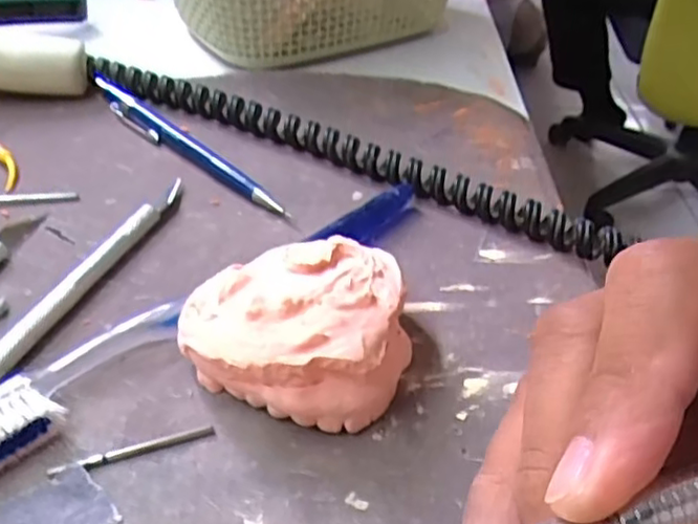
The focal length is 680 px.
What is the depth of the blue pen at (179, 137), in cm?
30.4
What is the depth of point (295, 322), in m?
0.184
